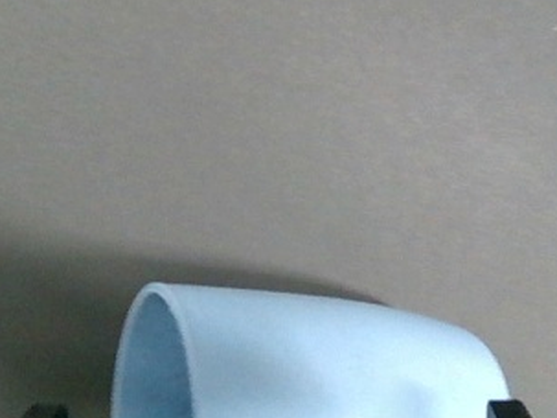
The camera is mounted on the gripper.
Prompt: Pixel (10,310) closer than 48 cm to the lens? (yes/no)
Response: yes

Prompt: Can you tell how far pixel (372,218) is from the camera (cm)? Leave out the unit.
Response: 24.5

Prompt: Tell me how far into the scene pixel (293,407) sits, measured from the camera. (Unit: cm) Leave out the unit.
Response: 17.0

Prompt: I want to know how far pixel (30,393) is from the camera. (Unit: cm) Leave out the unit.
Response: 21.6

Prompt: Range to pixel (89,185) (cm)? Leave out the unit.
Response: 21.0

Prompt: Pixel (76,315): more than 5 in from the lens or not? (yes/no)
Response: yes

